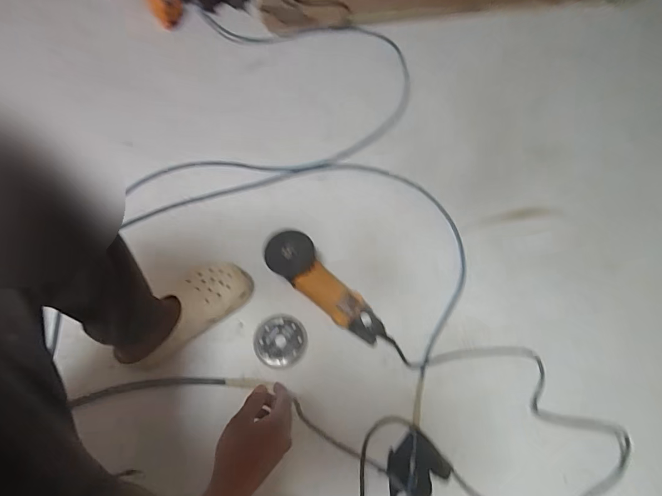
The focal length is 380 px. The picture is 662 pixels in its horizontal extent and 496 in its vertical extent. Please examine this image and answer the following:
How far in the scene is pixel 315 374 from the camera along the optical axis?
0.688m

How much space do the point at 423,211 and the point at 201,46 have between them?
766 millimetres

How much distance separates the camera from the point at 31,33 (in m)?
1.172

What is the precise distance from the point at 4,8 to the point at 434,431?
5.589 feet

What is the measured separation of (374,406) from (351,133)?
623 mm

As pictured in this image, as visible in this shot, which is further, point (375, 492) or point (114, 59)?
point (114, 59)

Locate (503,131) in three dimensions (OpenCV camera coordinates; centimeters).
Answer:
(45.7, -30.8, 100.0)

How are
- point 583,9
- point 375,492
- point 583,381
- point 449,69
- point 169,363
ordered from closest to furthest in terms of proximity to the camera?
point 375,492, point 169,363, point 583,381, point 449,69, point 583,9

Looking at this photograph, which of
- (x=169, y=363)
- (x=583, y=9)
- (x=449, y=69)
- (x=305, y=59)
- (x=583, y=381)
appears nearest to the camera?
(x=169, y=363)

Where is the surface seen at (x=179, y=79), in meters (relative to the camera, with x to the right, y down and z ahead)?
(-0.424, -0.474, 1.063)

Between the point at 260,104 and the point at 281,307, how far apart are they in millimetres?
584

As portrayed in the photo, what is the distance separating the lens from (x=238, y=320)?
28.94 inches

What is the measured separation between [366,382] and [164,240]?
0.517 meters

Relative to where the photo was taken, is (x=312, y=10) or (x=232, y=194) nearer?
(x=232, y=194)

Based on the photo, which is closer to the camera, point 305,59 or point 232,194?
point 232,194

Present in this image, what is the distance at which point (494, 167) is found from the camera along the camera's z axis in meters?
0.999

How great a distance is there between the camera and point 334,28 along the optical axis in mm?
1107

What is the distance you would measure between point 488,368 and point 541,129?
0.667 m

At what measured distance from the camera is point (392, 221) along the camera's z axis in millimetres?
827

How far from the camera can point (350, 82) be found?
1.036 m

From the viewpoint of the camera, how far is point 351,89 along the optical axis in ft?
3.374

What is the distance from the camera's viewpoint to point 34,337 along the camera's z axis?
0.355m

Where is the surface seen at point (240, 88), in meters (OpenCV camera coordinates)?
(-0.252, -0.446, 1.054)
